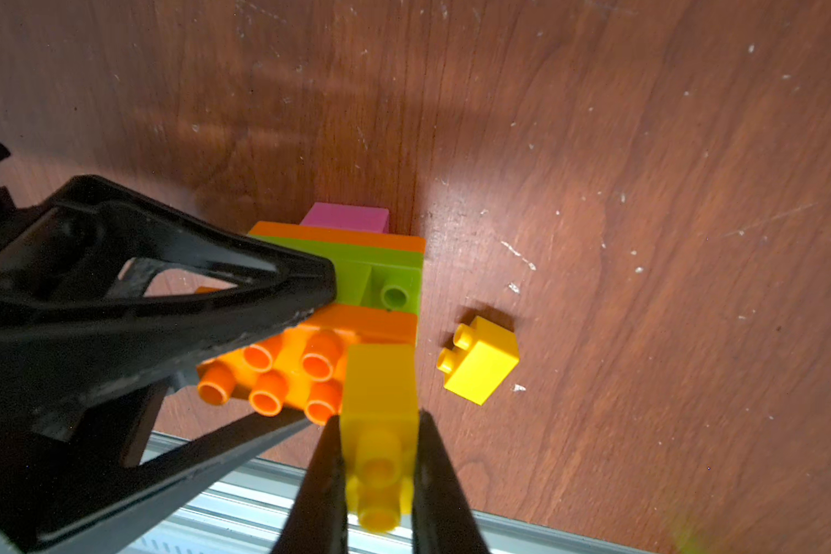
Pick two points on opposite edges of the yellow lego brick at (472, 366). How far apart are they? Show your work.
True size ~ 3.3 cm
Edges: (456, 392), (500, 326)
Size in the image = sqrt((500 - 456)**2 + (392 - 326)**2) = 79 px
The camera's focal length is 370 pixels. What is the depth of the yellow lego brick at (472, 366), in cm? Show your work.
Depth = focal length * true size / size in the image = 370 * 3.3 / 79 = 15.5 cm
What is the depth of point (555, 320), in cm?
15.4
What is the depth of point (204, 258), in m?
0.109
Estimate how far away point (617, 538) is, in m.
0.221
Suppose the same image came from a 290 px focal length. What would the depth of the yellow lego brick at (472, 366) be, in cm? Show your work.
Depth = focal length * true size / size in the image = 290 * 3.3 / 79 = 12.1 cm
